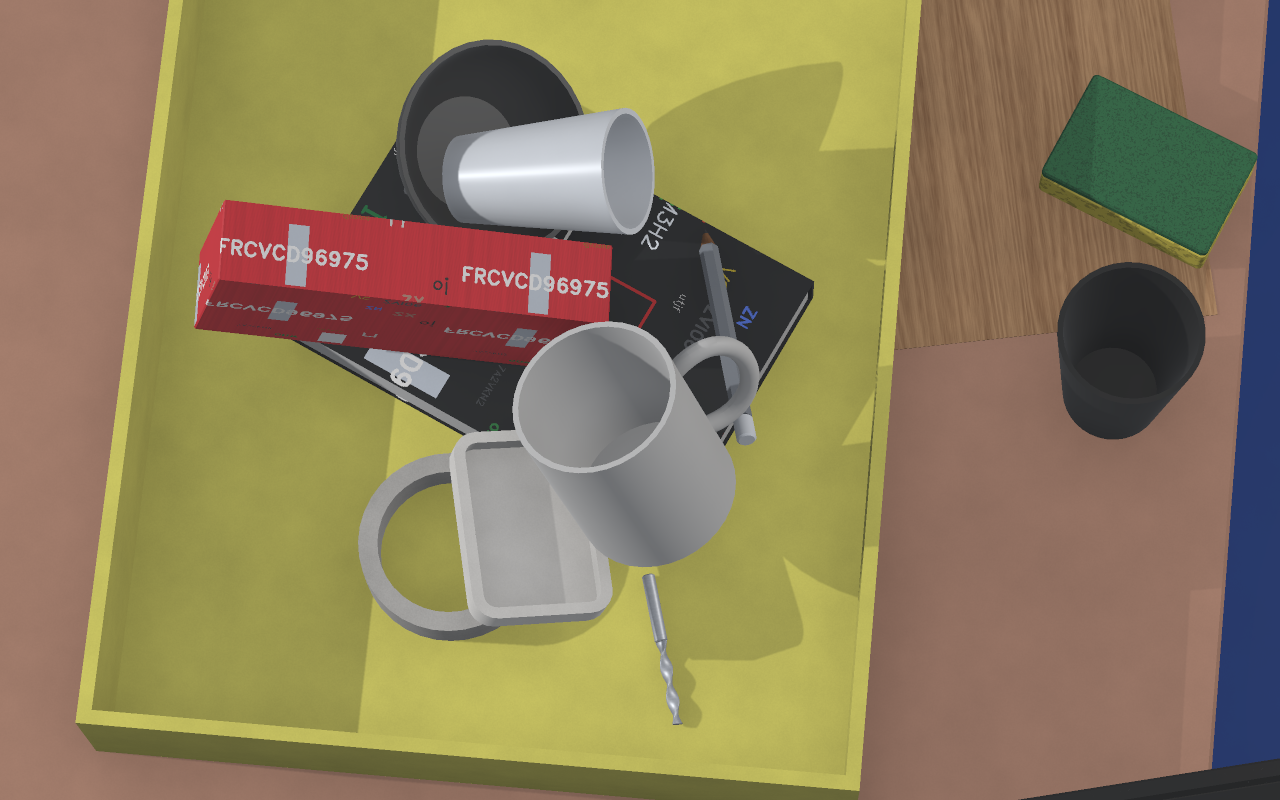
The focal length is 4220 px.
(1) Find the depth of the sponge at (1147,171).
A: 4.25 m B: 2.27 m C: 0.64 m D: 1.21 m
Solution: B
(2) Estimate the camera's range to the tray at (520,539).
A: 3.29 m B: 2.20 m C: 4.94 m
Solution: B
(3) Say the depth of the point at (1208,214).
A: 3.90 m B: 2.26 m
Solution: B
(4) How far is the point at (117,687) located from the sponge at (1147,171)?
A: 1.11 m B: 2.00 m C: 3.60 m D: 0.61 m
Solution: D
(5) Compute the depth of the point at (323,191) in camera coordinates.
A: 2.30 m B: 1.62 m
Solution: A
